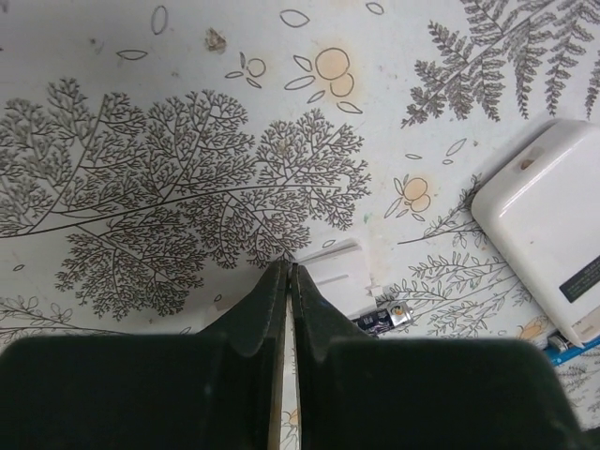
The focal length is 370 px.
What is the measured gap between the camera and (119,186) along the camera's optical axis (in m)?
0.121

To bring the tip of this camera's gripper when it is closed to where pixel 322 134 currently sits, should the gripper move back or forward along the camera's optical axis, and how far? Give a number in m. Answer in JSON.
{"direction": "back", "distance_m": 0.022}

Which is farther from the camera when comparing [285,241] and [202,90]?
[285,241]

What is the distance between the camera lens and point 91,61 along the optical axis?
0.103 meters

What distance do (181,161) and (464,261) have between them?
13.4 centimetres

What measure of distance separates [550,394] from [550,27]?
0.146 m

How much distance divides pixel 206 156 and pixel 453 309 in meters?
0.144

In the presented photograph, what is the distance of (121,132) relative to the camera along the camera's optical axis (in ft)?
0.371

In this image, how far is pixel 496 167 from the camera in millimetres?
151

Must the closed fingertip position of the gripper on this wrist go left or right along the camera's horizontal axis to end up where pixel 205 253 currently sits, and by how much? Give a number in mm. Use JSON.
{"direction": "left", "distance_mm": 32}

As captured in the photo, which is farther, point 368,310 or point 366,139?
point 368,310

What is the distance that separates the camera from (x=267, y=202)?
0.445ft

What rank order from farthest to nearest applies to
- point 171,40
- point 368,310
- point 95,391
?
point 368,310, point 171,40, point 95,391

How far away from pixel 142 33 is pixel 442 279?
0.157 metres

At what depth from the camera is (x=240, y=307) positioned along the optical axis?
0.316 ft

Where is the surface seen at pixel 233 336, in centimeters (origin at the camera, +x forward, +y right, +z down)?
(7.8, -1.2, 2.3)

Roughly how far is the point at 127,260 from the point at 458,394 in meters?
0.127

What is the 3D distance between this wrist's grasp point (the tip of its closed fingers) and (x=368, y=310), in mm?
47

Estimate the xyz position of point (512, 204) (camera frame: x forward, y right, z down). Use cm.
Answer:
(14.0, 8.4, -0.9)

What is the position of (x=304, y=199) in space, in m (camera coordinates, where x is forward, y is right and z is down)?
(0.138, 0.004, -0.011)

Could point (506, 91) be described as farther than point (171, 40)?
Yes

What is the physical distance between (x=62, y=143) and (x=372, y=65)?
0.331ft

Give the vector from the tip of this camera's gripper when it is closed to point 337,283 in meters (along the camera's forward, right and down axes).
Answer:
(0.009, 0.020, 0.006)

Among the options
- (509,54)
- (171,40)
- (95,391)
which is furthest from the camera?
(509,54)

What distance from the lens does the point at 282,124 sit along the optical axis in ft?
0.404

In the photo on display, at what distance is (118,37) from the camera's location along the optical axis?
0.333 ft

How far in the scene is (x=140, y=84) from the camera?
10.8cm
